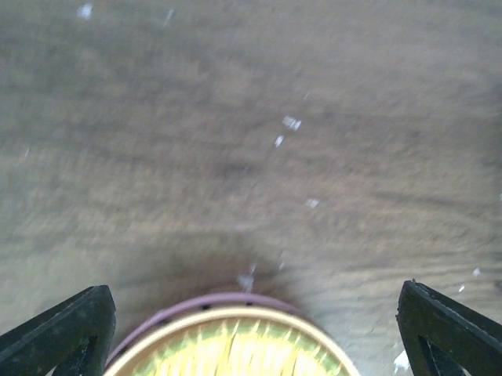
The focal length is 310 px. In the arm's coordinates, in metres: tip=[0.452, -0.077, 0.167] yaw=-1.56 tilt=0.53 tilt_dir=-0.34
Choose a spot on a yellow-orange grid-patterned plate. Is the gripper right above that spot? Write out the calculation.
Yellow-orange grid-patterned plate: at (236, 341)
Where the gripper would land: (217, 245)
Gap right in the picture ≈ 0.007 m
Gap up in the picture ≈ -0.056 m
Picture right, in the arm's axes = (cos(yaw), sin(yaw)) = (cos(-1.56), sin(-1.56)) = (0.011, -1.000)
Picture up, in the arm's axes = (-sin(yaw), cos(yaw)) = (1.000, 0.011)
Move = gap right × picture right + gap up × picture up = 0.007 × (0.011, -1.000) + (-0.056) × (1.000, 0.011) = (-0.056, -0.008) m
Goal = tip + move = (0.452, -0.077) + (-0.056, -0.008) = (0.396, -0.085) m
Length of the move = √((-0.056)² + (-0.008)²) = 0.057 m
Lined up (within 0.02 m)? 0.057 ≥ 0.02, so no
